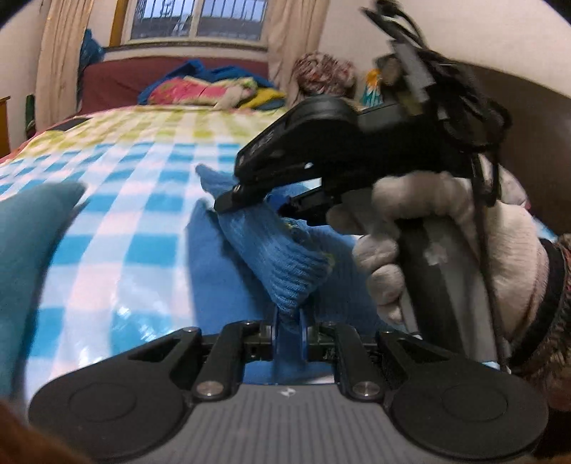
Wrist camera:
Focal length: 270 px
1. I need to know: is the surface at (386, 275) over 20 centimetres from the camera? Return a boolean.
False
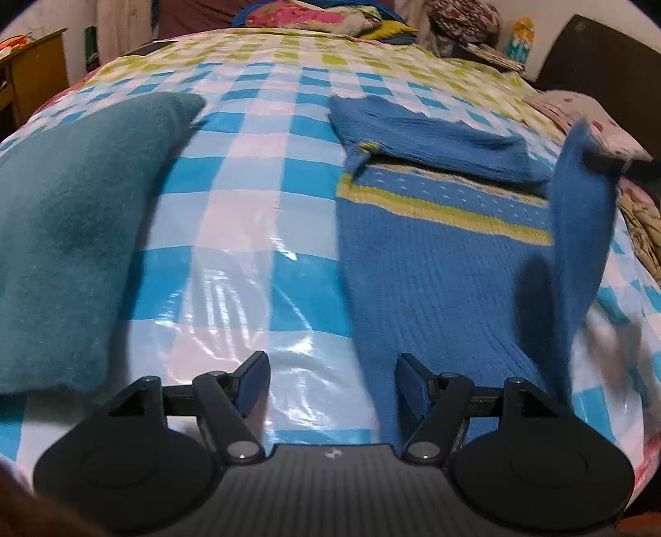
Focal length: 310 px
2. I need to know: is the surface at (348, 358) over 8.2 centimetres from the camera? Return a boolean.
True
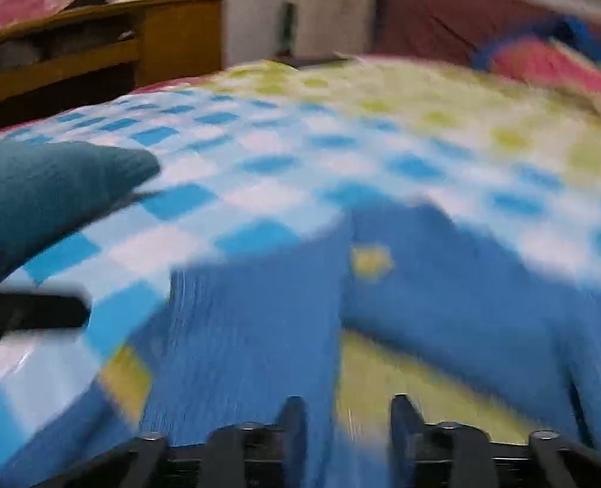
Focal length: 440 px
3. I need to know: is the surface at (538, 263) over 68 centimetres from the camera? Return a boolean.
False
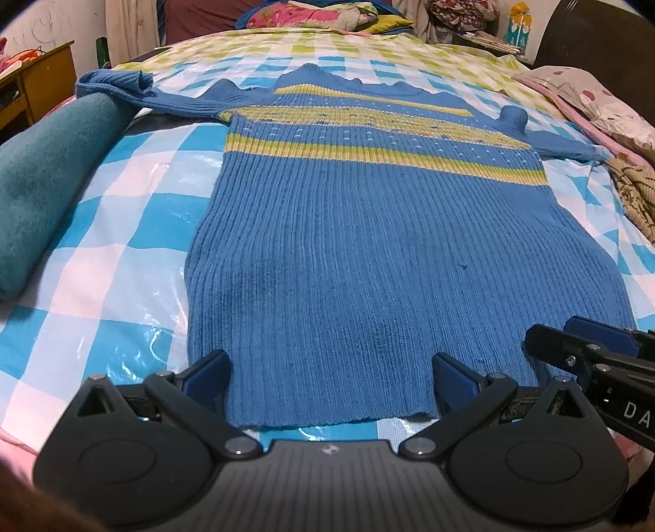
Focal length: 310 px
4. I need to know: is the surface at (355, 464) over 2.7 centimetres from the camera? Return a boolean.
True
